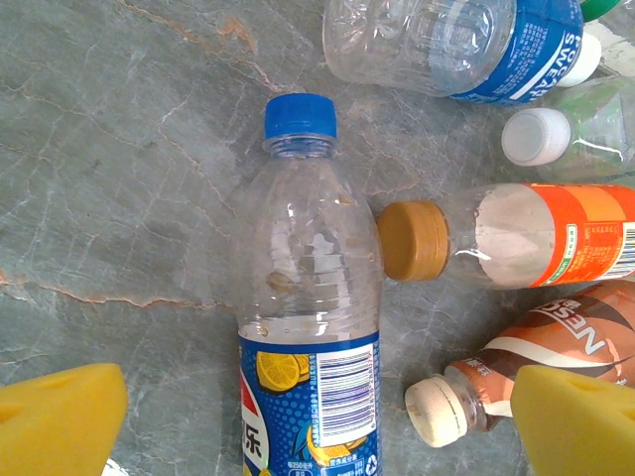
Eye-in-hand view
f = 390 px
Prompt: Looking at the front of a transparency of this image, is the brown coffee bottle seen at (537,347) on the left or right of the tan cap seen at (414,241)?
Response: Right

Prompt: Which way could the brown coffee bottle seen at (537,347) slide in the image and risk hitting the tan cap seen at (414,241), left or right?
Response: Left

